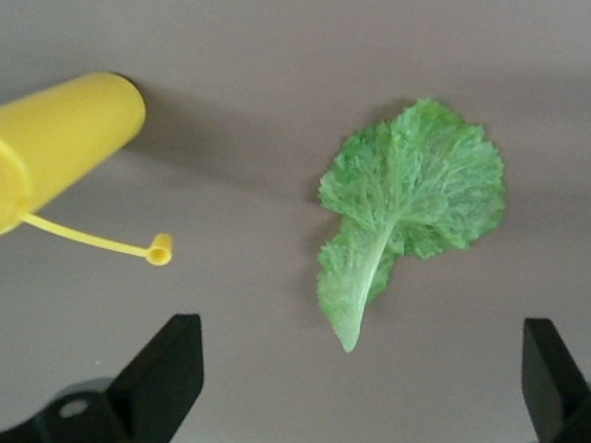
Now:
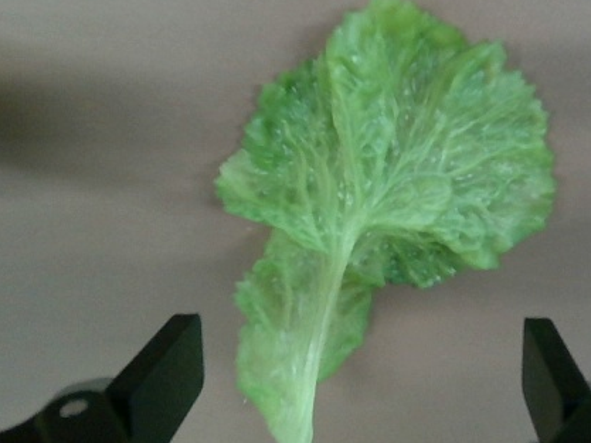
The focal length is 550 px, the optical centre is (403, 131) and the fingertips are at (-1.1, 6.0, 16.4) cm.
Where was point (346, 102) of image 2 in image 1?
[399, 154]
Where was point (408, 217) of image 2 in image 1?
[423, 216]
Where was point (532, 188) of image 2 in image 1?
[492, 205]
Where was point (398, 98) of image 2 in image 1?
[423, 150]
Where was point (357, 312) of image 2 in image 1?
[384, 270]
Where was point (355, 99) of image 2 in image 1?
[403, 152]
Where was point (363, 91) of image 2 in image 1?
[408, 148]
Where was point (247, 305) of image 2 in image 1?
[326, 259]
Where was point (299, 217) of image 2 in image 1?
[364, 212]
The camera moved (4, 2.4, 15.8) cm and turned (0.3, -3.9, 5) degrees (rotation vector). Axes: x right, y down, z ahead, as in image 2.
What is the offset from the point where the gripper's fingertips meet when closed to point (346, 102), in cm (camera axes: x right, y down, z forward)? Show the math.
Same point in image 1: (399, 154)
Lens distortion: small
Without the rotation = (399, 154) rotated by (-0.3, 3.9, -5) degrees = (439, 156)
Shift in x = 439 − 346 = 93 px
Pixels from centre = 439 − 403 = 36 px
Depth = (focal length × move right − pixels from centre × move ahead) / shift = (550 × 4 − 36 × 15.8) / 93 = (2200 − 568.8) / 93 = 1631.2 / 93 = 17.5 cm
Right of the camera = (x − centre x) × depth / focal length = (346 − 403) × 17.5 / 550 = -1.8 cm
Down from the camera = (y − centre y) × depth / focal length = (102 − 131) × 17.5 / 550 = -0.9 cm
Offset = (right, down, depth) − fingertips = (-1.8, -0.9, 17.5) − (-1.1, 6.0, 16.4) = (-0.7, -6.9, 1.1) cm
Between the fingers? no
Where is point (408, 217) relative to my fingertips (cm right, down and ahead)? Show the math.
Same point in image 1: (423, 216)
Lens distortion: small
Without the rotation = (423, 216) rotated by (-0.3, 3.9, -5) degrees = (468, 216)
Shift in x = 468 − 408 = 60 px
Pixels from centre = 468 − 403 = 65 px
Depth = (focal length × move right − pixels from centre × move ahead) / shift = (550 × 4 − 65 × 15.8) / 60 = (2200 − 1027) / 60 = 1173 / 60 = 19.6 cm
Right of the camera = (x − centre x) × depth / focal length = (408 − 403) × 19.6 / 550 = 0.2 cm
Down from the camera = (y − centre y) × depth / focal length = (217 − 131) × 19.6 / 550 = 3.1 cm
Offset = (right, down, depth) − fingertips = (0.2, 3.1, 19.6) − (-1.1, 6.0, 16.4) = (1.3, -2.9, 3.2) cm
Between the fingers? no
